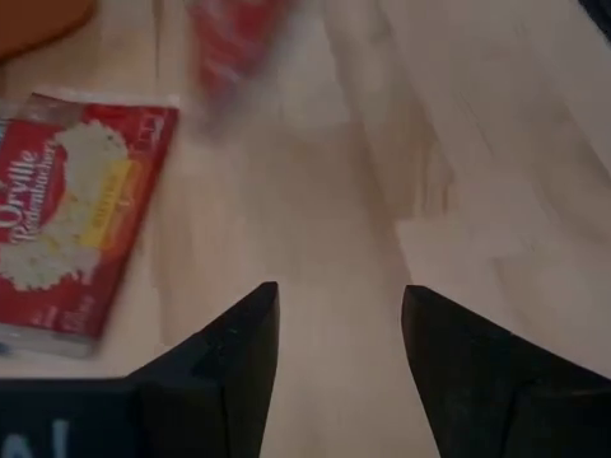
- From the camera, how far is the spot at (292, 71), in centimetres?
- Approx. 30.5 centimeters
- Depth of the spot at (339, 416) from the viewer, in centimetres?
- Approx. 19.8 centimeters
- How far is the spot at (339, 416) away from the spot at (355, 275), in centimetres?
- Approx. 7.3 centimeters
- Distance of the spot at (545, 174) from the lens, in centimetres?
- Approx. 25.1 centimeters
- how far the spot at (120, 188) from the spot at (545, 174)
(Unit: centimetres)
- Approx. 26.3 centimeters
- Compared with the spot at (355, 275), is the spot at (49, 134) closer to the camera? Write 1 for yes and 0 for no.
- 0
- Range to the spot at (120, 188), in centimetres?
- Approx. 25.7 centimeters
